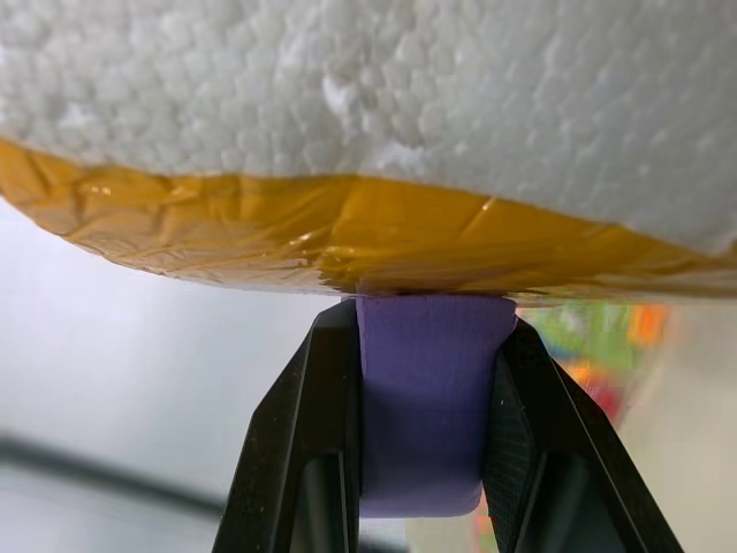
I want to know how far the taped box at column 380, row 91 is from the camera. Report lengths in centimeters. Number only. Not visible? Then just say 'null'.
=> 4.0
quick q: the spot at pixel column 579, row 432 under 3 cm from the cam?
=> Nope
